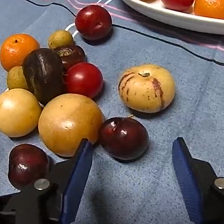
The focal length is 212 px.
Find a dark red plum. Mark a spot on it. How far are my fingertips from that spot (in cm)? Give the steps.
Where the fingertips would meet: at (134, 147), depth: about 12.9 cm
Dark red plum: at (124, 138), depth: about 12.2 cm
Forward = object depth - fingertip depth = 12.2 - 12.9 = -0.7 cm
Right of the fingertips: about -0.6 cm
Down from the fingertips: about -0.8 cm
Distance = sqrt(forward^2 + right^2 + down^2) = sqrt((-0.7)^2 + (-0.6)^2 + (-0.8)^2) = 1.2 cm
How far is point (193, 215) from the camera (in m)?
0.070
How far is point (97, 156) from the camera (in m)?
0.139
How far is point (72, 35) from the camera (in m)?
0.231
